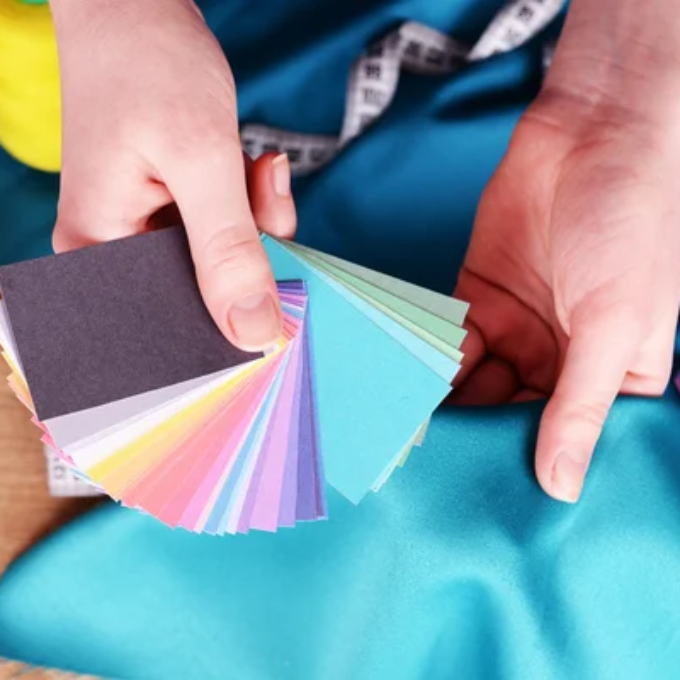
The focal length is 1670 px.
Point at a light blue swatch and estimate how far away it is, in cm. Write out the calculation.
Pixel: (357, 381)
Edges: (269, 238), (388, 466)
Apparent size = sqrt((388 - 269)^2 + (466 - 238)^2) = 257 px
Actual size ≈ 7.8 cm
Depth = focal length * actual size / apparent size = 1670 * 7.8 / 257 = 50.7 cm
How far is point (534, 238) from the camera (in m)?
0.596
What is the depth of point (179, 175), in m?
0.506
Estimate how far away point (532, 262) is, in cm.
60.3
